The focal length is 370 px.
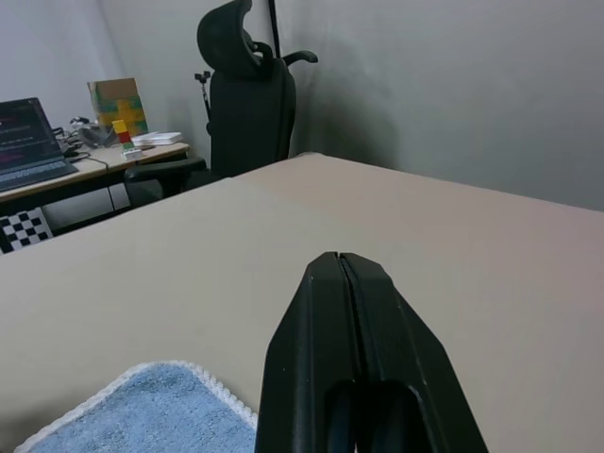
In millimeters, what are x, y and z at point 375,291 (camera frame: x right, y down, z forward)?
(15, 13, 73)

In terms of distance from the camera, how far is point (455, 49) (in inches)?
31.14

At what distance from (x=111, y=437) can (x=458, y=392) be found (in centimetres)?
24.2

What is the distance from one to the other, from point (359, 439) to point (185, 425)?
20.5cm

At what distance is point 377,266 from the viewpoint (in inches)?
3.24

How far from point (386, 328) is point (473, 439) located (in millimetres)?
20

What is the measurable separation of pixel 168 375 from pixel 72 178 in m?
1.15

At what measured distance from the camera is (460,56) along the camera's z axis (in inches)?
31.13

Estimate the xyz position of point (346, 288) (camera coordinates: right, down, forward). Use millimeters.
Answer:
(10, 12, 75)

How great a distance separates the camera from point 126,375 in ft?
0.88

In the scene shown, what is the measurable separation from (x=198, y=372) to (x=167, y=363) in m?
0.03

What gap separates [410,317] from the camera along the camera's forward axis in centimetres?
7.0

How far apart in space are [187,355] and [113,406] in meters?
0.06

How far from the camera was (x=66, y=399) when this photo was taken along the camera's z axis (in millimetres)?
269

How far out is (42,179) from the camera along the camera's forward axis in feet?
3.83

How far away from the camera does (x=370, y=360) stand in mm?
62

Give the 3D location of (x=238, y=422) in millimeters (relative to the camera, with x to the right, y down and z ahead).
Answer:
(-36, 120, 226)

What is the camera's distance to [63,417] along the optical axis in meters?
0.24
